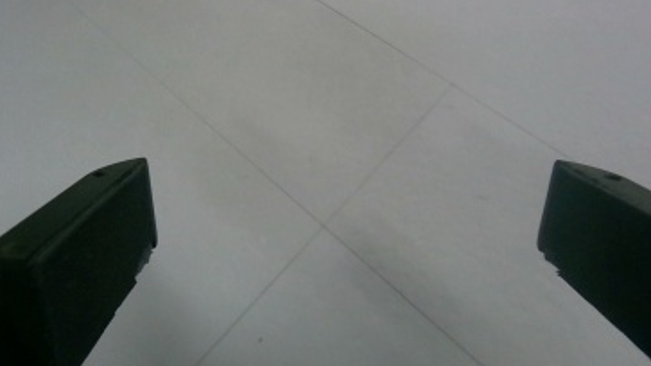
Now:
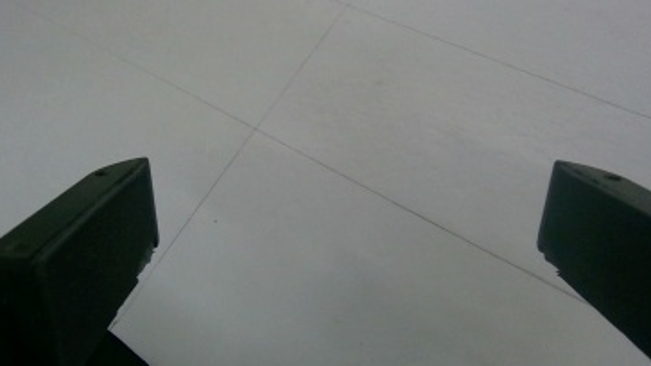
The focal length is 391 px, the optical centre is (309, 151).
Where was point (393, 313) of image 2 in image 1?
out of view
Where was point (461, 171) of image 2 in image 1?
[572, 340]
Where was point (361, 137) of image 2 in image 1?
[449, 264]
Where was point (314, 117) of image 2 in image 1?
[395, 224]
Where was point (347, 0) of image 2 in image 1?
[451, 77]
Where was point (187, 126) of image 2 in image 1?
[241, 201]
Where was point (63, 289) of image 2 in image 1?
on the gripper
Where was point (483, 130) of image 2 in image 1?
hidden
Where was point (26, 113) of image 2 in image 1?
[60, 143]
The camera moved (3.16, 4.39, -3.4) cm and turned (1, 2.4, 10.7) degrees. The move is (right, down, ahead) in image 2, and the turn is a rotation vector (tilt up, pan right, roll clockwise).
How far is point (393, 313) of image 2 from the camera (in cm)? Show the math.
Same point in image 1: out of view, so can't triangulate
Depth ~ 15.6 cm
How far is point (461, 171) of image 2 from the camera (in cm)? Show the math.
Same point in image 1: (572, 340)
Lens distortion: small
Without the rotation = (572, 340) rotated by (-1, -2.4, -10.7) degrees = (581, 293)
Parallax in y = 293 - 171 = 122 px
Pixels from centre = 293 - 151 = 142 px
Depth = (focal length * move down - pixels from centre * move ahead) / parallax = (391 * 4.39 - 142 * (-3.4)) / 122 = (1716.49 - (-482.8)) / 122 = 2199.29 / 122 = 18.0 cm
